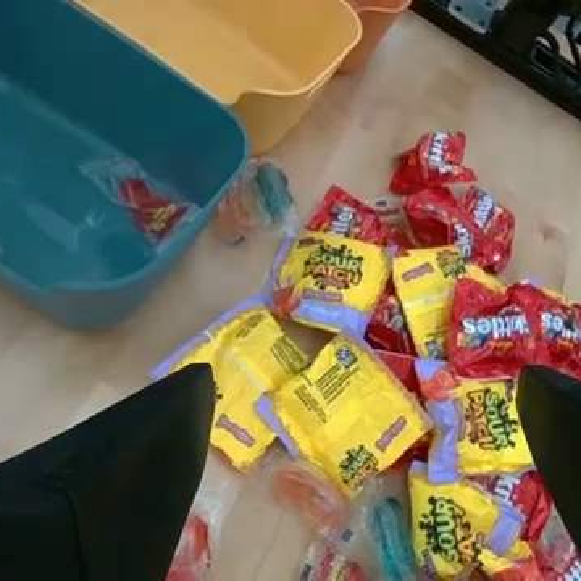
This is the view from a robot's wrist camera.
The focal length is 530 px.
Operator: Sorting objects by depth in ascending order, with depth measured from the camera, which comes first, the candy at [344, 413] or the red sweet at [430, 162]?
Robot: the candy
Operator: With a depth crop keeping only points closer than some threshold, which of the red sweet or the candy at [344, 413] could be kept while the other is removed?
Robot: the candy
